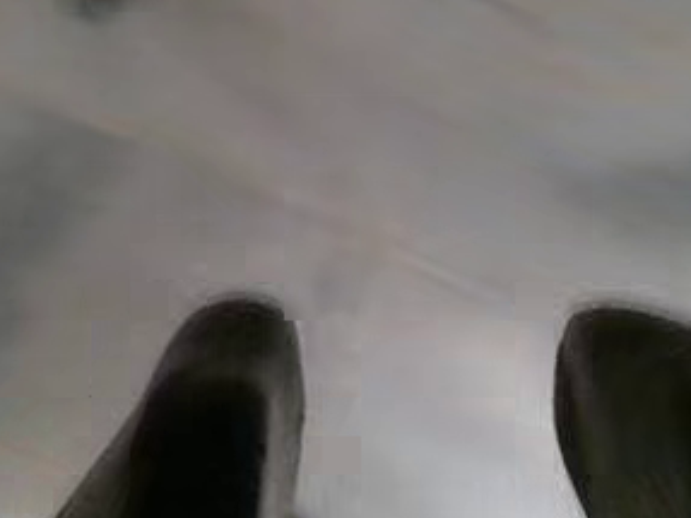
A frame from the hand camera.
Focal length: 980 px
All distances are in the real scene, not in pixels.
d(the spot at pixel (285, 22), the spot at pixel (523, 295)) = 26.4 cm
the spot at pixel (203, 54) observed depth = 71.8 cm
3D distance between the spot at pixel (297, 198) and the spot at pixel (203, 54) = 14.5 cm
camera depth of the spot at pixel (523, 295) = 64.4 cm
